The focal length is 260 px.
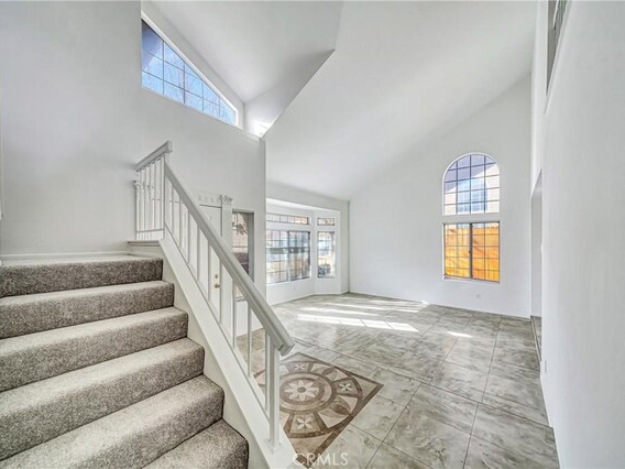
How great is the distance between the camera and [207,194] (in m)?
3.78

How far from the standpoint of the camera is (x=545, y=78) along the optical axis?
256 centimetres

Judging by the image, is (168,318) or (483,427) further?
(483,427)

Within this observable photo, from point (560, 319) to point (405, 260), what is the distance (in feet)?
17.0

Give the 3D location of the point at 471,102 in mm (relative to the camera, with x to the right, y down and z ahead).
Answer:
(3425, -2832, 5503)

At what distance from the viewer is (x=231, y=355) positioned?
157cm

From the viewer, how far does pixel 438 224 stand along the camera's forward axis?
6.36m

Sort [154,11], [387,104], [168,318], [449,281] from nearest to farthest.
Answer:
[168,318]
[154,11]
[387,104]
[449,281]

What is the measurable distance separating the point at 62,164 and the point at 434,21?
4.69 metres

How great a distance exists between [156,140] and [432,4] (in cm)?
383

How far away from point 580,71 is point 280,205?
580cm

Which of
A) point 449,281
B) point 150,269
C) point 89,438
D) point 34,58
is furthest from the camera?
point 449,281

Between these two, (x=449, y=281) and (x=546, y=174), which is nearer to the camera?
(x=546, y=174)

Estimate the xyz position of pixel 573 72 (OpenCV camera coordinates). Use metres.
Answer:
(1.43, -0.89, 1.39)

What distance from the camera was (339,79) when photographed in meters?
3.78

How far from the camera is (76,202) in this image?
8.88 ft

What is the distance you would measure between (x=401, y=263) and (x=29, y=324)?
6.80m

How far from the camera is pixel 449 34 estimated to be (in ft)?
11.9

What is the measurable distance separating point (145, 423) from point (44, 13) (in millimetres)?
3891

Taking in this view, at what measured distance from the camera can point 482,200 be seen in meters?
5.88

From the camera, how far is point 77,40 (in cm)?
277

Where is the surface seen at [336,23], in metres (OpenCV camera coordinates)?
(0.29, -2.56, 3.11)

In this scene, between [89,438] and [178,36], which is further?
[178,36]
